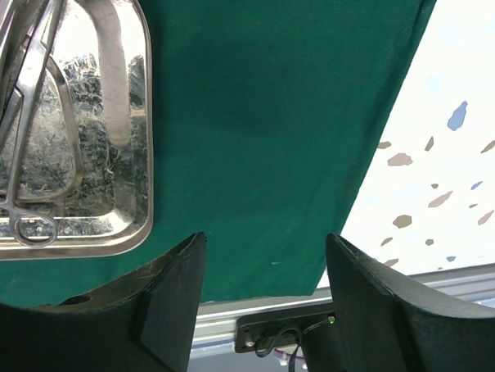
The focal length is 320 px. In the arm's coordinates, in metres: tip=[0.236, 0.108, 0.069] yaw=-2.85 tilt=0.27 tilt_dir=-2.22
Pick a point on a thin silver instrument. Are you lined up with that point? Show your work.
Thin silver instrument: at (24, 97)
Spot straight below the gripper: (244, 167)
Gap right in the image ~ -0.095 m
Gap up in the image ~ 0.056 m
Image right, in the arm's axes = (cos(yaw), sin(yaw)) = (cos(-2.85), sin(-2.85)) = (-0.958, -0.287)
Image up, in the arm's axes = (-sin(yaw), cos(yaw)) = (0.287, -0.958)
Move = gap right * image right + gap up * image up = -0.095 * (-0.958, -0.287) + 0.056 * (0.287, -0.958) = (0.107, -0.026) m
Target = tip + move = (0.236, 0.108) + (0.107, -0.026) = (0.343, 0.082) m
Distance to move = sqrt(0.107**2 + (-0.026)**2) = 0.110 m
Lined up (within 0.02 m)? 0.110 >= 0.02, so no
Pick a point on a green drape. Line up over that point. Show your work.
Green drape: at (275, 92)
Spot straight below the gripper: (244, 167)
Gap right in the image ~ 0.018 m
Gap up in the image ~ 0.046 m
Image right, in the arm's axes = (cos(yaw), sin(yaw)) = (cos(-2.85), sin(-2.85)) = (-0.958, -0.287)
Image up, in the arm's axes = (-sin(yaw), cos(yaw)) = (0.287, -0.958)
Move = gap right * image right + gap up * image up = 0.018 * (-0.958, -0.287) + 0.046 * (0.287, -0.958) = (-0.004, -0.049) m
Target = tip + move = (0.236, 0.108) + (-0.004, -0.049) = (0.232, 0.059) m
Distance to move = sqrt((-0.004)**2 + (-0.049)**2) = 0.049 m
Lined up to begin with (within 0.02 m)? 0.049 >= 0.02, so no
